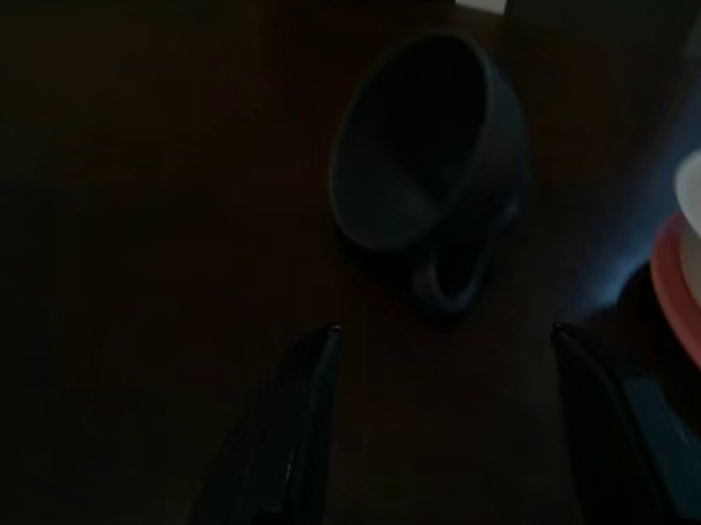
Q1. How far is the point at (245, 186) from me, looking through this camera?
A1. Looks like 11.1 in.

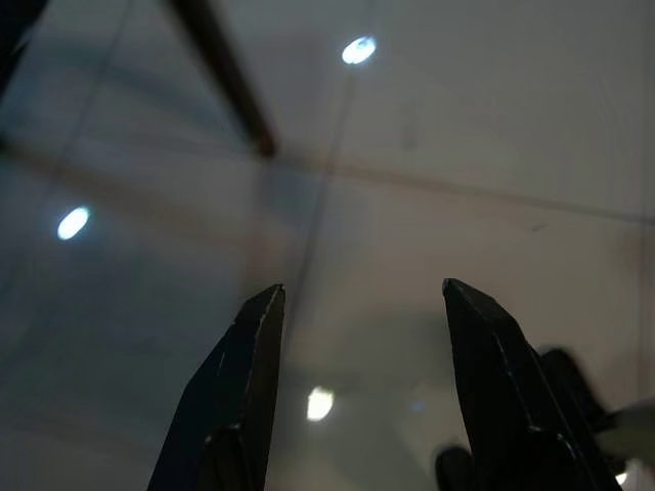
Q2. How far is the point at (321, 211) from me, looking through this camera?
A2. Looks like 32.2 in.

